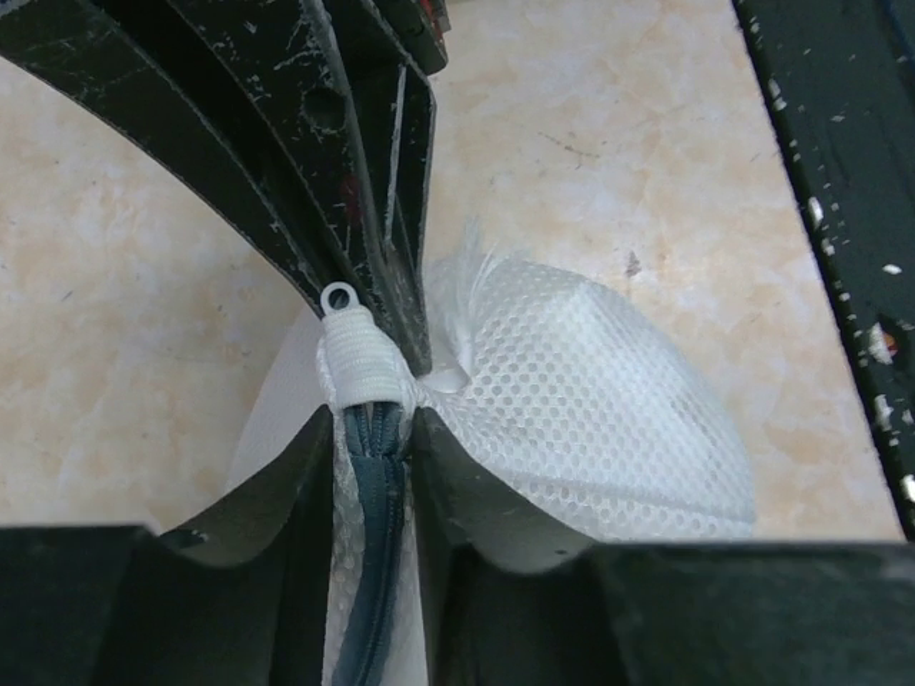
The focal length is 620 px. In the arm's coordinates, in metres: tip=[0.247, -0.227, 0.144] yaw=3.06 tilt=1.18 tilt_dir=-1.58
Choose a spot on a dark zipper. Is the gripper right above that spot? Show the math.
Dark zipper: at (378, 488)
Going straight down, the gripper lands at: (429, 476)
Error right in the picture ~ 0.001 m
Error up in the picture ~ -0.015 m
Picture right, in the arm's axes = (cos(yaw), sin(yaw)) = (cos(3.06), sin(3.06)) = (-0.997, 0.082)
Picture up, in the arm's axes = (-sin(yaw), cos(yaw)) = (-0.082, -0.997)
Move = error right * picture right + error up * picture up = 0.001 * (-0.997, 0.082) + (-0.015) * (-0.082, -0.997) = (0.000, 0.015) m
Goal = tip + move = (0.247, -0.227) + (0.000, 0.015) = (0.247, -0.212) m
Length of the move = sqrt(0.000**2 + 0.015**2) = 0.015 m
Lined up (within 0.02 m)? 0.015 < 0.02, so yes
